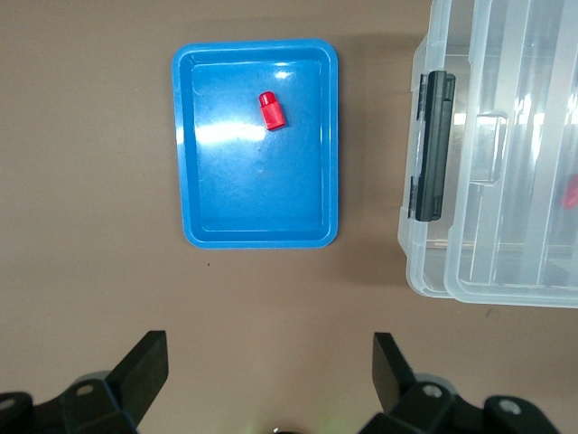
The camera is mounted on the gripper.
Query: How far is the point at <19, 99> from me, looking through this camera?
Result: Approximately 59.6 centimeters.
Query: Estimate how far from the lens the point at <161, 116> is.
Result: Depth: 59.2 centimeters.
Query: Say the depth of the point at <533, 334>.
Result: It's 63.7 centimeters away.
